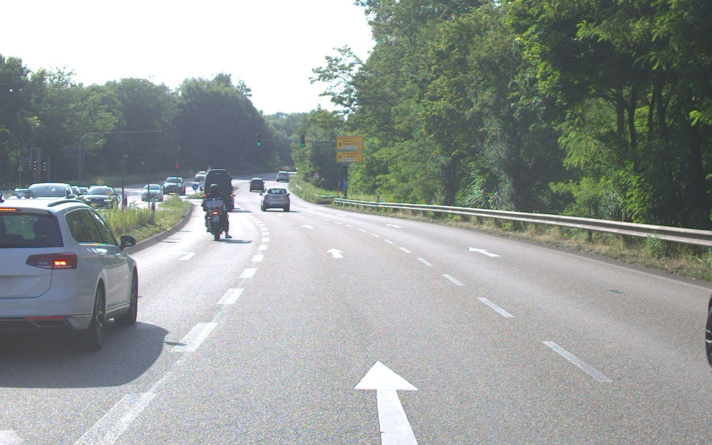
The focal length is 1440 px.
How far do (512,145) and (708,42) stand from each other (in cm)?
2992

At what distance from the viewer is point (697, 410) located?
1006 centimetres

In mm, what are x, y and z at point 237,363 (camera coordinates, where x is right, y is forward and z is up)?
(-1061, 12810, -1250)

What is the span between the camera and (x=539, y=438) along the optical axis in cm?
889

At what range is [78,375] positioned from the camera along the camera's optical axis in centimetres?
1200

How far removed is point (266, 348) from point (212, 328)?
214cm

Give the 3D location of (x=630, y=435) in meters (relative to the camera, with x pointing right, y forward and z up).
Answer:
(1.74, 9.11, -1.35)

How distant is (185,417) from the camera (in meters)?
9.85

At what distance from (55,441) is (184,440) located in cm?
84

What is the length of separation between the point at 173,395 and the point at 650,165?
1423 inches

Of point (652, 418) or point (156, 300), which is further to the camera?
point (156, 300)

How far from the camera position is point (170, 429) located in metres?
9.25

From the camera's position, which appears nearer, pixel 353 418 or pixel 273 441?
pixel 273 441

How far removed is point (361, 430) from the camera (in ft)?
30.3

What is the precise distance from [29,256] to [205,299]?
325 inches

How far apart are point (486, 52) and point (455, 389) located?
48454 millimetres

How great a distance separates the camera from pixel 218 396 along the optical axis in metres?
10.8

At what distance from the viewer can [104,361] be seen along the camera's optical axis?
13.1 m

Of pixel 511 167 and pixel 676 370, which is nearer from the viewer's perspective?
pixel 676 370

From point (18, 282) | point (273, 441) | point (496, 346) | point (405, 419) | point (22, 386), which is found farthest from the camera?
point (496, 346)

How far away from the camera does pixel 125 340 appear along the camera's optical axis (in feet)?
48.8

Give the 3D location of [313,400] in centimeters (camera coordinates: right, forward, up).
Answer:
(-32, 1058, -130)

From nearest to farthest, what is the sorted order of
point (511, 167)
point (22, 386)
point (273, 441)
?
1. point (273, 441)
2. point (22, 386)
3. point (511, 167)
